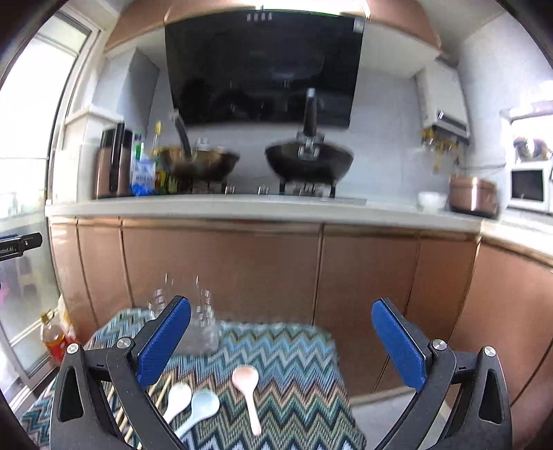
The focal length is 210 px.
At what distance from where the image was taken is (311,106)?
43.9 centimetres

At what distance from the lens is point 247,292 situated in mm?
535

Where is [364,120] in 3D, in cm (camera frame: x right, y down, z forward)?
(45.2, -63.1, 98.4)

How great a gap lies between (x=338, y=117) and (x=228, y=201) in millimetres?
773

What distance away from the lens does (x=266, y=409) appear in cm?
27.9

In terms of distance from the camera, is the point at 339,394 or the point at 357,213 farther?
the point at 357,213

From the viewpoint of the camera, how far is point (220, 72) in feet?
2.244

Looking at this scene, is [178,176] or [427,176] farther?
[427,176]

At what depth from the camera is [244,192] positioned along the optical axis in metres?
1.058

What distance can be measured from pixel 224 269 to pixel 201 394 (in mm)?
311

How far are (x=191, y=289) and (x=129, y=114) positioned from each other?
978 mm

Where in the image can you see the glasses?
[204,322]

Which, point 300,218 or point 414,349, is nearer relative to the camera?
point 414,349

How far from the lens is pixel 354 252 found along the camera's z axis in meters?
0.516

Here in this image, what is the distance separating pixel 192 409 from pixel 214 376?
102 millimetres

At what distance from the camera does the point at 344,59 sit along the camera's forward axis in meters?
0.662

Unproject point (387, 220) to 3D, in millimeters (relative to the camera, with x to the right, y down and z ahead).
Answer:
(269, -38, 491)

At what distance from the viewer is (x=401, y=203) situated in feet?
3.506
